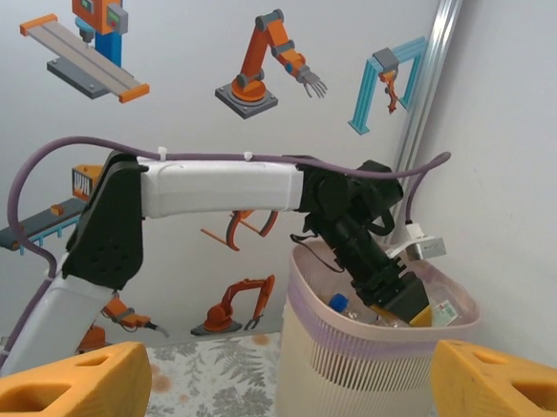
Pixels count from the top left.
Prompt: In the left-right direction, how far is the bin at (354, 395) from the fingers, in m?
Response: right 0.086 metres

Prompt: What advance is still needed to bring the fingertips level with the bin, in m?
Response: 0.270 metres

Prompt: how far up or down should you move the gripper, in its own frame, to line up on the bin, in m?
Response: down 0.346 metres

